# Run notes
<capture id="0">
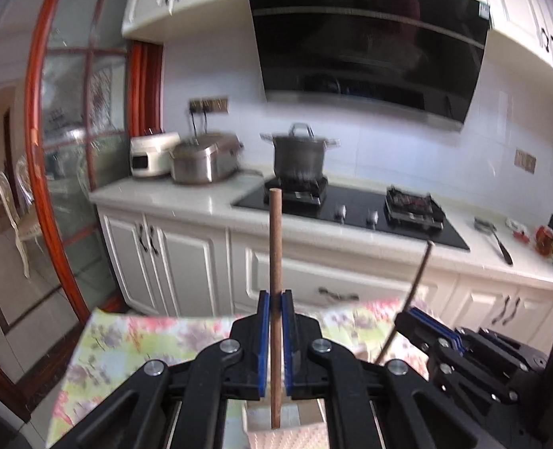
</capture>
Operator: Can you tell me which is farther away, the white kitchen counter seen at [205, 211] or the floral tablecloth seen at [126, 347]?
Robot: The white kitchen counter.
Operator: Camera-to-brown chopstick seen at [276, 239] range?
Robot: Approx. 126 mm.
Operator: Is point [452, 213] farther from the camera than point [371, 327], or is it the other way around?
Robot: Point [452, 213].
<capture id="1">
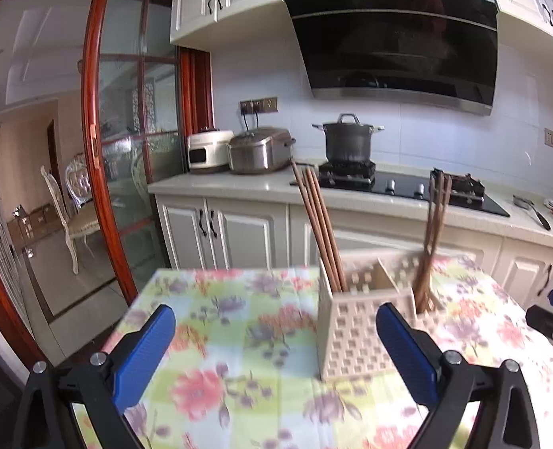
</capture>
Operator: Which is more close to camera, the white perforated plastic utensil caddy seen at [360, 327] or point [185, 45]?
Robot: The white perforated plastic utensil caddy seen at [360, 327].
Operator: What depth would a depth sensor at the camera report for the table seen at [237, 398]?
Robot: Approx. 241 mm.
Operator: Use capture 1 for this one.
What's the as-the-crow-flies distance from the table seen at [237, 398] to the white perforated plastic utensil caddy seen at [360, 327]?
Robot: Approx. 173 mm.
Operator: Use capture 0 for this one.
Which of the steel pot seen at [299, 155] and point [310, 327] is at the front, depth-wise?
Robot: Point [310, 327].
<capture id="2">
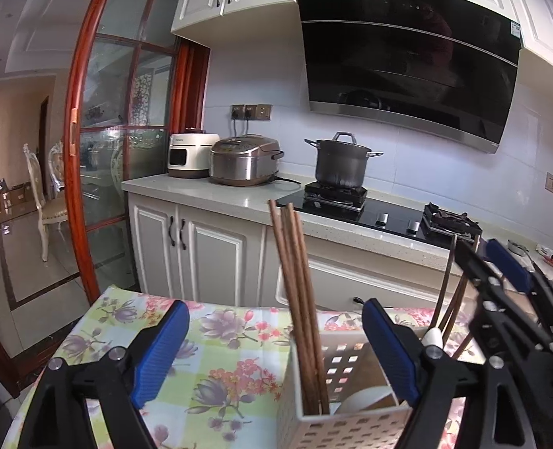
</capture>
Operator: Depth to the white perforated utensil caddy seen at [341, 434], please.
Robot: Approx. 126 mm.
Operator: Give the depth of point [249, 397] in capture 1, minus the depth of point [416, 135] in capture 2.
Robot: -704 mm.
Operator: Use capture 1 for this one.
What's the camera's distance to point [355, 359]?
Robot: Approx. 242 mm.
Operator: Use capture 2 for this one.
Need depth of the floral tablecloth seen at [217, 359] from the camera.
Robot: Approx. 306 mm.
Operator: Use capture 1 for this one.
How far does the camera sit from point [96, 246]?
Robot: Approx. 2392 mm.
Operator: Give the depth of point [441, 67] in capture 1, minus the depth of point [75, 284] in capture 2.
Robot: -698 mm.
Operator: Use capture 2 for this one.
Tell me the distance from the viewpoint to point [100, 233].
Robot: Approx. 1087 mm.
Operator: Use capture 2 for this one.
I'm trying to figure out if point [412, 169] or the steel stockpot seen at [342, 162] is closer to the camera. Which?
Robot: The steel stockpot seen at [342, 162].
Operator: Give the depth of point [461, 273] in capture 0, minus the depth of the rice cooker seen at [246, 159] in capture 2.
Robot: -394 mm.
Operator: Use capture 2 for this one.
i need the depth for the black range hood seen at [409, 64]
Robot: Approx. 696 mm.
